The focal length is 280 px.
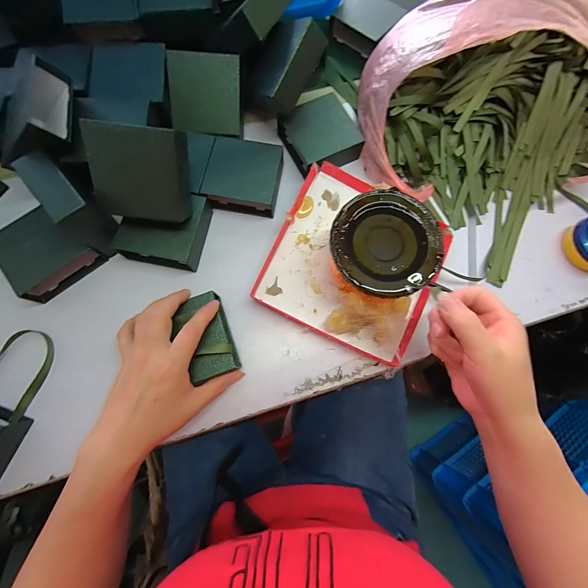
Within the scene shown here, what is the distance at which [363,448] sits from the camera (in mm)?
418

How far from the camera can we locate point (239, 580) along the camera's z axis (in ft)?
0.682

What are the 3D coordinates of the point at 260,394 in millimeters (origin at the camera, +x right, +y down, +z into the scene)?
(-40, 118, 326)

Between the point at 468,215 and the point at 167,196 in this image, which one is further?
the point at 468,215

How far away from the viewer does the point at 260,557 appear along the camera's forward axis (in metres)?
0.225

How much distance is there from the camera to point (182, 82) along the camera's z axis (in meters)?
0.358

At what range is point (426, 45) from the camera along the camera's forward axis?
1.112 ft

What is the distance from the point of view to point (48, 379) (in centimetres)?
32.1

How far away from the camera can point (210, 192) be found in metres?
0.357

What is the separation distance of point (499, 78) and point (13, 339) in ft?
2.281

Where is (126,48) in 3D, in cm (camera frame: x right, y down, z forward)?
(-21.8, -31.9, 35.9)

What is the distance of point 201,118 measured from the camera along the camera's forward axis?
37.0 cm

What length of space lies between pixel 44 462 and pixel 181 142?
0.405m

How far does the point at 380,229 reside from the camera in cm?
29.8

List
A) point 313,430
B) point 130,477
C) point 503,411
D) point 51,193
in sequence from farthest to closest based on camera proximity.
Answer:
1. point 313,430
2. point 51,193
3. point 130,477
4. point 503,411

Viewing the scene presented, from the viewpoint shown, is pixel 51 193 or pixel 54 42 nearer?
pixel 51 193

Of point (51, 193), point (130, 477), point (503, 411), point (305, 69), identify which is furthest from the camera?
point (305, 69)

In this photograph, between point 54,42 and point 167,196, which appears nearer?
point 167,196

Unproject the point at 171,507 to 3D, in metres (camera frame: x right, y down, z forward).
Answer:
(-0.195, 0.339, 0.440)

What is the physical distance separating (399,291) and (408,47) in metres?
0.323

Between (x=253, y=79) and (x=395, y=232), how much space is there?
0.279 m

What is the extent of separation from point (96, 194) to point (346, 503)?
1.572ft

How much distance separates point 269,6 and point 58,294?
43.6 centimetres
